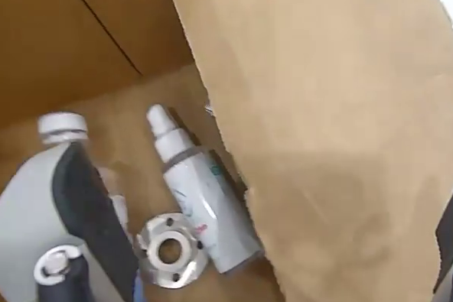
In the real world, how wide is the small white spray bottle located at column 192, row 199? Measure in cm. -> 3.9 centimeters.
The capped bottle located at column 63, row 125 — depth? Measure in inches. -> 9.9 inches.
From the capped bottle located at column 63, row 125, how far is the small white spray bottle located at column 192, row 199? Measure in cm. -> 10.3 centimeters.
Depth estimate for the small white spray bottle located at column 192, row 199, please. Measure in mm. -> 265 millimeters.
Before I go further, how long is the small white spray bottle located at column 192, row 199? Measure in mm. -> 136 millimeters.
